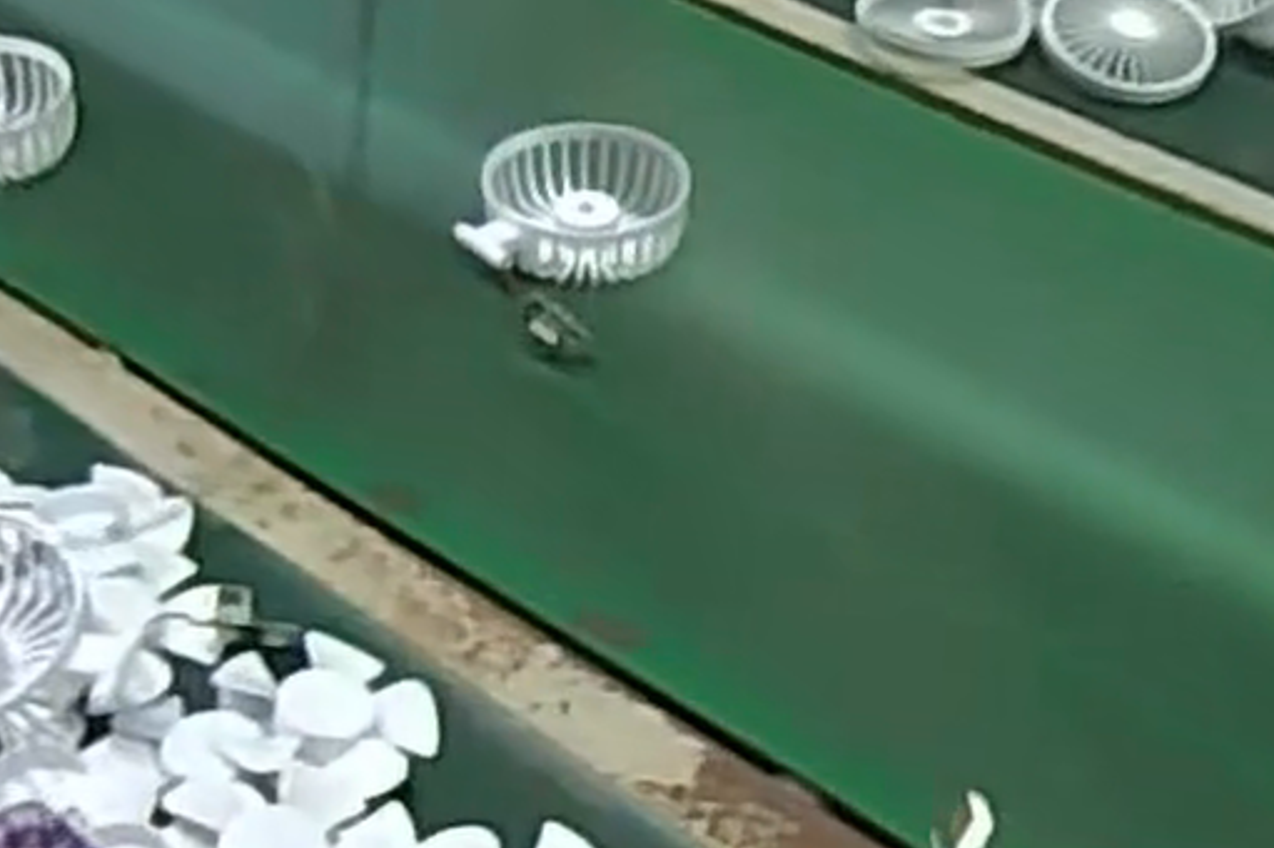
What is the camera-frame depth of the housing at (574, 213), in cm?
82.3
